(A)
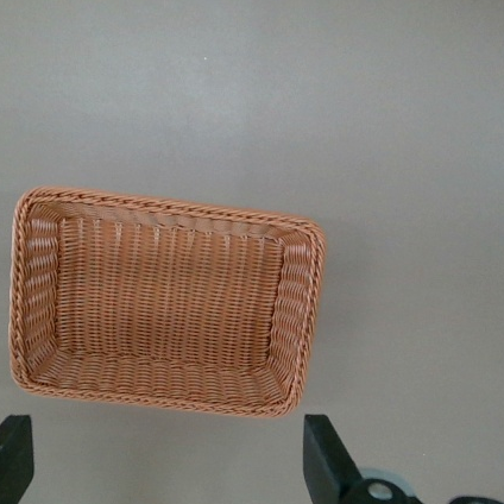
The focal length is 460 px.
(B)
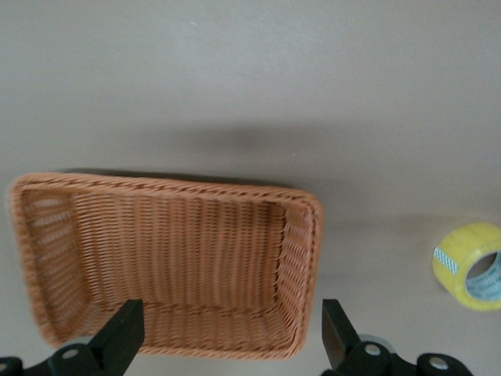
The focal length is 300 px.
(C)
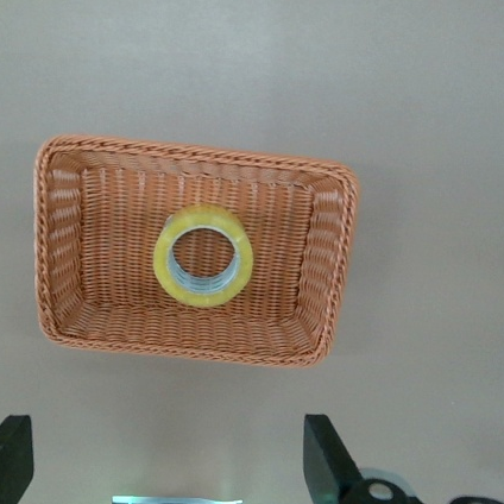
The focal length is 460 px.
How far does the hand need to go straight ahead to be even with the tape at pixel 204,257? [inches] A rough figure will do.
Roughly 16in
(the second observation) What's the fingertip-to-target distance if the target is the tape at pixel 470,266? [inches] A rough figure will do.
Roughly 14in
